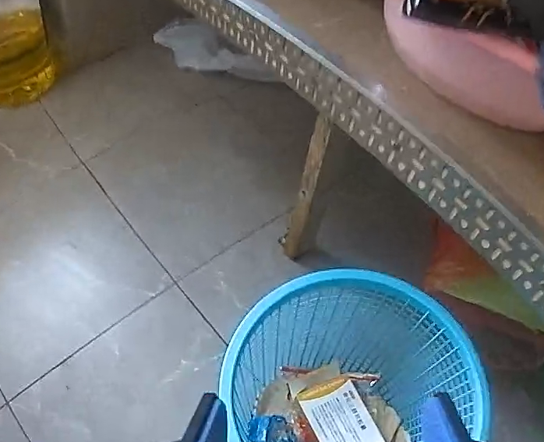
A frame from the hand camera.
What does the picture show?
A blue basket with litter in it stands on a tiled floor beside a low metal-edged shelf, with a pink container on top and a container of yellow liquid in the far corner.

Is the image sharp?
No, it's a little soft

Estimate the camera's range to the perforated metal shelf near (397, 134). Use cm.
The perforated metal shelf near (397, 134) appears at a camera distance of 39.5 cm.

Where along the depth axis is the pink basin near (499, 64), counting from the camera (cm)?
The pink basin near (499, 64) is at a depth of 31.7 cm.

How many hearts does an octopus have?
Three

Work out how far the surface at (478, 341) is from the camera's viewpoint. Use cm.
The photo places the surface at (478, 341) at a depth of 58.6 cm.

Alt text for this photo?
A blue plastic basket holding a small box and wrappers on a grey tiled floor.

